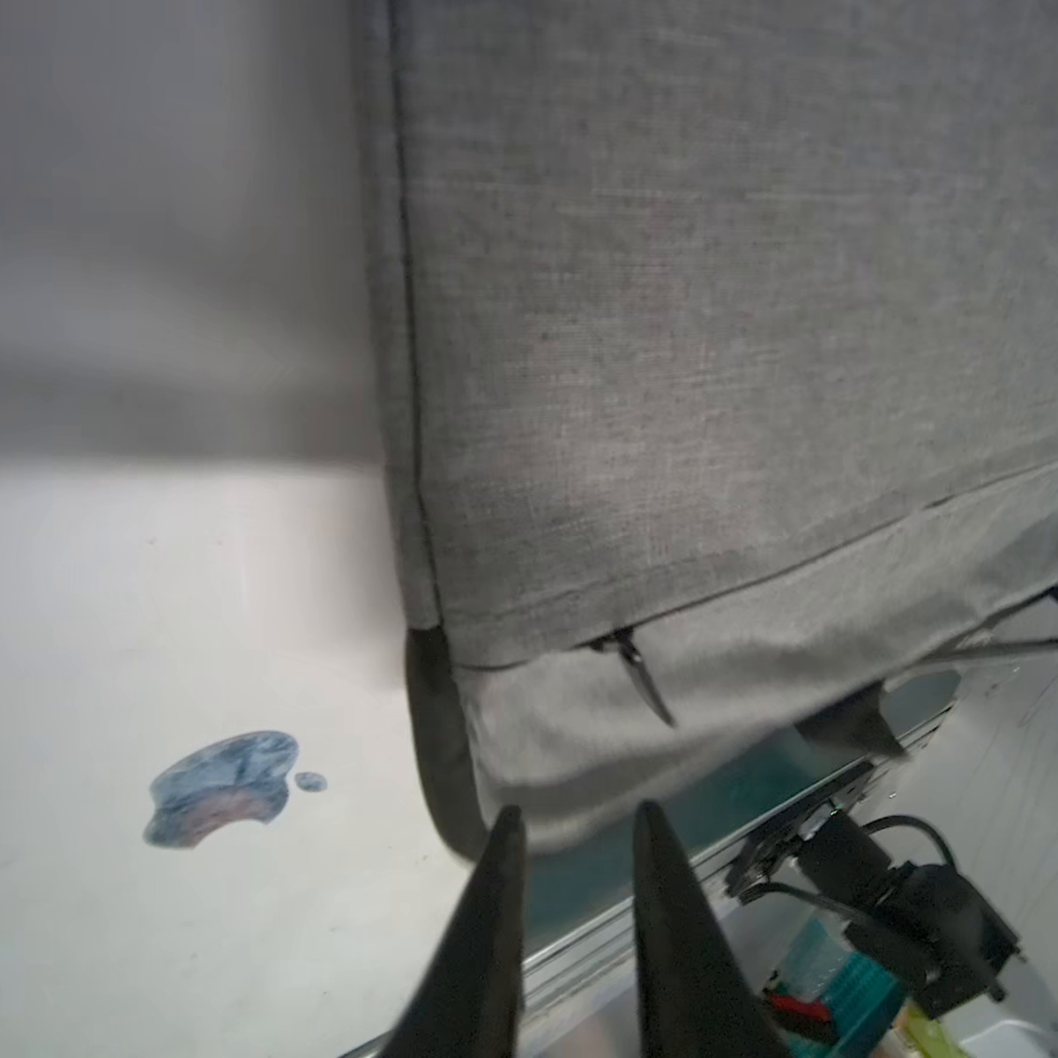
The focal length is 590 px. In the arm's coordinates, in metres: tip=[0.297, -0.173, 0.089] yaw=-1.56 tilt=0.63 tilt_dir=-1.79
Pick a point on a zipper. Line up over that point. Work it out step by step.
Zipper: at (621, 641)
Where the gripper would land: (417, 603)
Error right in the image: about 0.034 m
Error up in the image: about -0.003 m
Image right, in the arm's axes = (cos(yaw), sin(yaw)) = (cos(-1.56), sin(-1.56)) = (0.011, -1.000)
Image up, in the arm's axes = (-sin(yaw), cos(yaw)) = (1.000, 0.011)
Move = error right * image right + error up * image up = 0.034 * (0.011, -1.000) + (-0.003) * (1.000, 0.011) = (-0.003, -0.034) m
Goal = tip + move = (0.297, -0.173) + (-0.003, -0.034) = (0.294, -0.207) m
Length of the move = sqrt((-0.003)^2 + (-0.034)^2) = 0.034 m
Lined up already (within 0.02 m)? 0.034 >= 0.02, so no
